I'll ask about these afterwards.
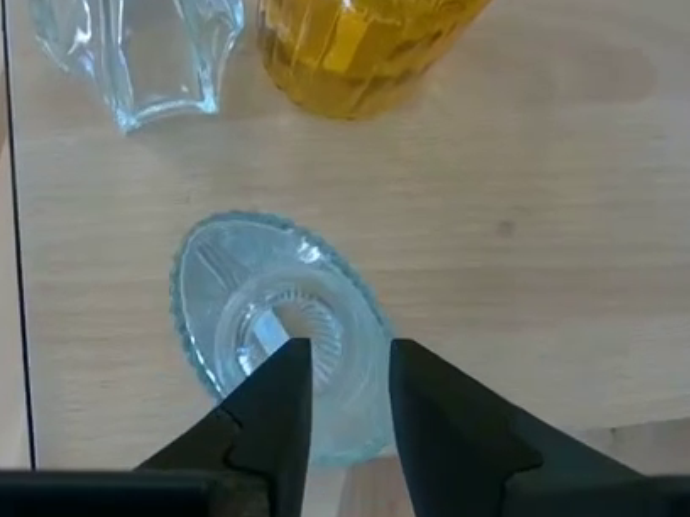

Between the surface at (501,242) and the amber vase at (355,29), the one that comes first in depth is the amber vase at (355,29).
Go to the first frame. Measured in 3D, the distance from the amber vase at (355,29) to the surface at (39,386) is 15.0 cm.
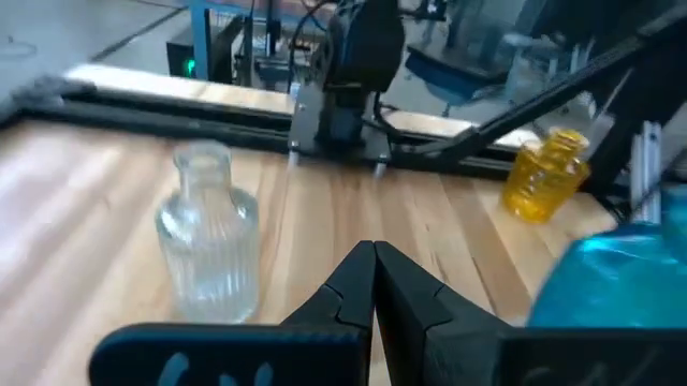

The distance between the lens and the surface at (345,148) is 42.4 cm.
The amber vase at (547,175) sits 37.0 cm from the camera.
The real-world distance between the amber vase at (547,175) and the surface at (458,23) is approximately 214.6 cm.
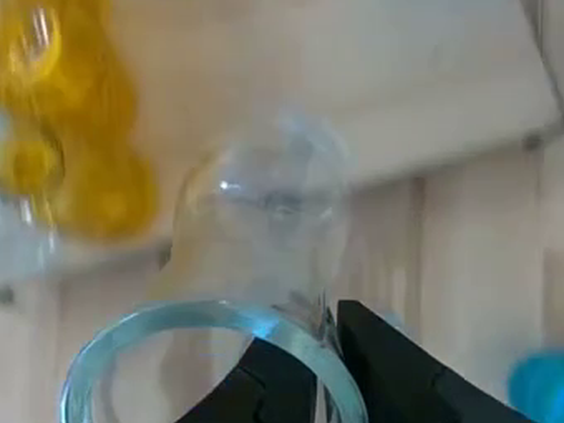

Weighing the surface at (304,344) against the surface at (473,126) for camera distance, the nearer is the surface at (304,344).
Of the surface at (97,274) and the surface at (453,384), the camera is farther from the surface at (97,274).
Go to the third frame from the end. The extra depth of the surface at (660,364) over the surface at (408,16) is 8.9 cm.
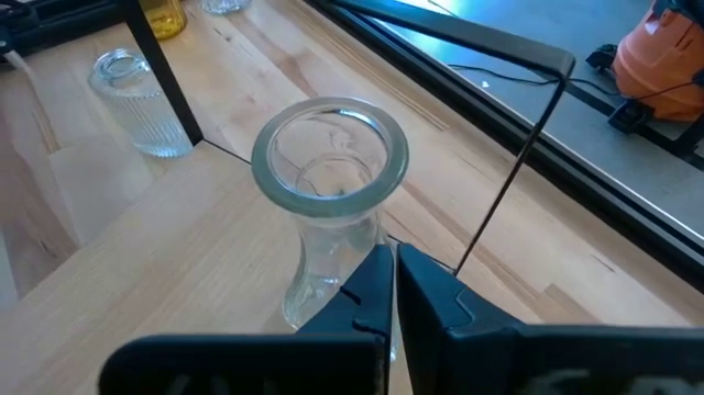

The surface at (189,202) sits 22.9 cm from the camera.
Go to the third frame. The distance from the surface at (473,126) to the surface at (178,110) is 19.0 cm.
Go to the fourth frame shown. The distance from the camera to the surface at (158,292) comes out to 19.6 cm.
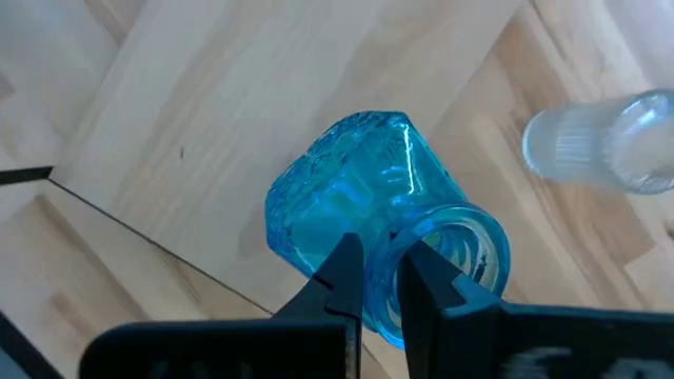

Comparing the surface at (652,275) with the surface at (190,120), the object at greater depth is the surface at (652,275).
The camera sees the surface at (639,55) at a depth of 26.8 cm.
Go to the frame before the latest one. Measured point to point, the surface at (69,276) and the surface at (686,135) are 187.3 cm apart.
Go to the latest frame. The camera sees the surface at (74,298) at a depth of 28.2 cm.
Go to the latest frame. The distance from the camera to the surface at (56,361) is 28.7 cm.
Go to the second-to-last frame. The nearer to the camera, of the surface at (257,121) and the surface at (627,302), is the surface at (627,302).
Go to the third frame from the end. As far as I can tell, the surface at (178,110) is 35.4 cm from the camera.
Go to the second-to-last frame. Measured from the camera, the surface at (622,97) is 149.0 cm away.
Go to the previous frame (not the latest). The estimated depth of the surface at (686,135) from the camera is 137.1 cm.
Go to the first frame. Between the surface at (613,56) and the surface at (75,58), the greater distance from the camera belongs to the surface at (613,56).
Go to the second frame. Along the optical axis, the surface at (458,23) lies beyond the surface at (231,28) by 30.0 cm.
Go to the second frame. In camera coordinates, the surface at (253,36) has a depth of 242.4 cm.
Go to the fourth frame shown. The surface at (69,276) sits 20.1 cm from the camera.
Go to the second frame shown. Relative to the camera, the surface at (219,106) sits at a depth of 47.8 cm.
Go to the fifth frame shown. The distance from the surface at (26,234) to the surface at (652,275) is 52.8 cm.
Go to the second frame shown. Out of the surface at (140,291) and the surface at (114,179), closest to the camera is the surface at (140,291).
